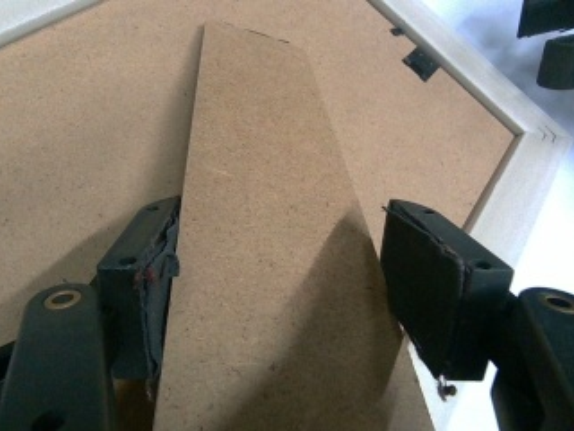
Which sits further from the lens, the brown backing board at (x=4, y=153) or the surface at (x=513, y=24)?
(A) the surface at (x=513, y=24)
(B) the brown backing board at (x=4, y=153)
A
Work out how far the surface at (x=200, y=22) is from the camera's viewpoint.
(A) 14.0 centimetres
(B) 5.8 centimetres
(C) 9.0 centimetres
A
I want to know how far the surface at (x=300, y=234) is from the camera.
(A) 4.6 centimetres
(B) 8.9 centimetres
B
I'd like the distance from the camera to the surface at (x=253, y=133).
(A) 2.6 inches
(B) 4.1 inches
B
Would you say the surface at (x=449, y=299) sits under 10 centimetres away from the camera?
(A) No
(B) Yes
B
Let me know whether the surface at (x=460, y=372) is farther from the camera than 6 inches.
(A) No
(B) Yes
A
